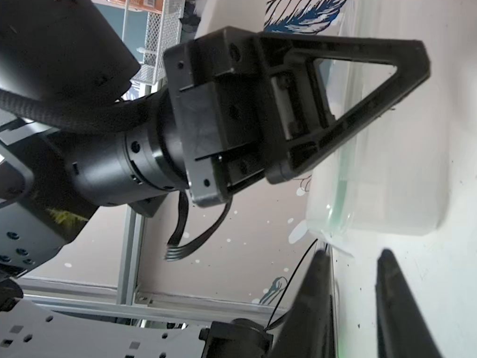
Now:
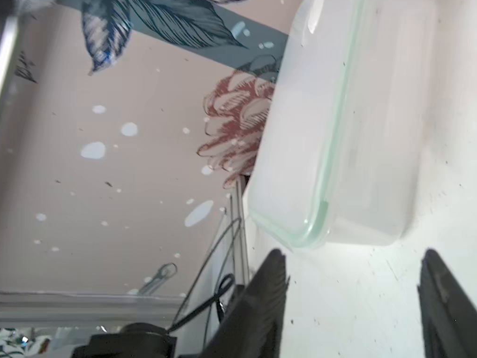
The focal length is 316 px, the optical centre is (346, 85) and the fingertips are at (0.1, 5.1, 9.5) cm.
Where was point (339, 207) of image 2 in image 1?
[361, 190]
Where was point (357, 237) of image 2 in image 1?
[392, 227]
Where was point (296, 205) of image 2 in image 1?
[324, 195]
